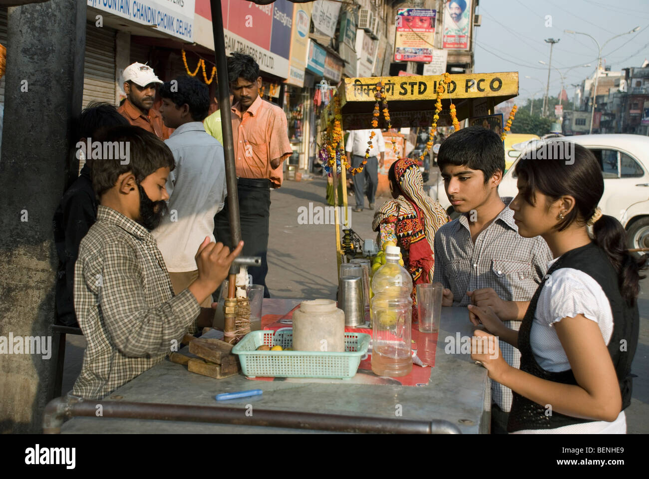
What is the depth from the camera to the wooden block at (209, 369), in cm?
220.1
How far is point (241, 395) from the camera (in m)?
1.973
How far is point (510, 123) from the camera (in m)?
5.188
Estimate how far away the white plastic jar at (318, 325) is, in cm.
221.7
